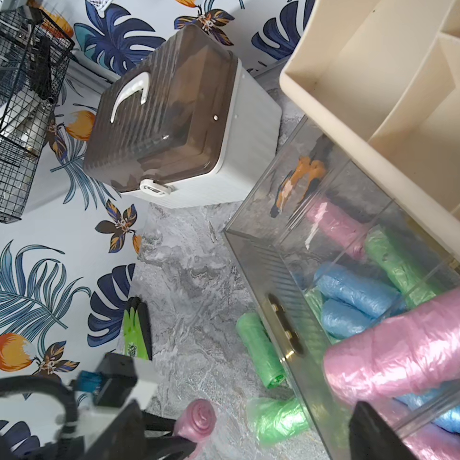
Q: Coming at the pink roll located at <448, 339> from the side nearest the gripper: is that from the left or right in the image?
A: Left.
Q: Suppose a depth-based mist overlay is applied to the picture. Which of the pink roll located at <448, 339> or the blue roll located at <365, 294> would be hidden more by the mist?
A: The blue roll.
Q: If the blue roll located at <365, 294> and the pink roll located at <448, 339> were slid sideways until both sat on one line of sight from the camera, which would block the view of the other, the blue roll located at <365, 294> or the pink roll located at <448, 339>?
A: The pink roll.
